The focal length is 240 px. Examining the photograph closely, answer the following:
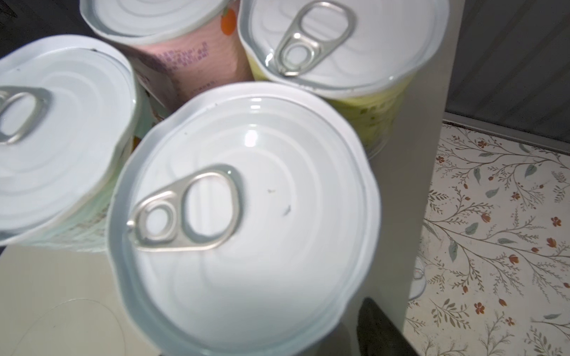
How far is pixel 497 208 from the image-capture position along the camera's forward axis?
1.443ft

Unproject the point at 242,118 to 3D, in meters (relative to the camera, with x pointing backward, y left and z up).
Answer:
(-0.077, 0.014, 0.018)

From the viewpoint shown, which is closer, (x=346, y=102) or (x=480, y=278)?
(x=346, y=102)

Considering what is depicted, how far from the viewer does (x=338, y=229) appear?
0.202 feet

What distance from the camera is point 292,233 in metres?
0.063

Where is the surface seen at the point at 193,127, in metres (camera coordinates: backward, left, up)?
(-0.079, 0.030, 0.016)

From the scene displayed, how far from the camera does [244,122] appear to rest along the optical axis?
0.251ft

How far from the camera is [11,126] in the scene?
0.086 metres

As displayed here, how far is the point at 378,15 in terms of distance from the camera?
84mm

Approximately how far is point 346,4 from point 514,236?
541 millimetres

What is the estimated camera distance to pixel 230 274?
0.062m

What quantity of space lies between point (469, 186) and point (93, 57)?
22.62 inches

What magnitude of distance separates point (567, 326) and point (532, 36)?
43.2 cm

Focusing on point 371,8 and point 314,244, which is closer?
point 314,244

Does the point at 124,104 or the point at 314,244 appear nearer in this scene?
the point at 314,244

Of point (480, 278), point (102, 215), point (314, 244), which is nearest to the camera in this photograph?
point (314, 244)

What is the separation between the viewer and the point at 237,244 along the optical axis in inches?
2.52

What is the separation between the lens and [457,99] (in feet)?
1.645

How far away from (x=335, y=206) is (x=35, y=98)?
0.112 meters

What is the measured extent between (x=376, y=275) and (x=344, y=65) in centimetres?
8.8

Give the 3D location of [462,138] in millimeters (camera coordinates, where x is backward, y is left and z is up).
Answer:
(-494, -377, 79)

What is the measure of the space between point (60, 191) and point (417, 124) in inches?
6.37

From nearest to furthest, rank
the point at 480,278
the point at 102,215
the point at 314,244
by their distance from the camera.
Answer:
the point at 314,244 < the point at 102,215 < the point at 480,278
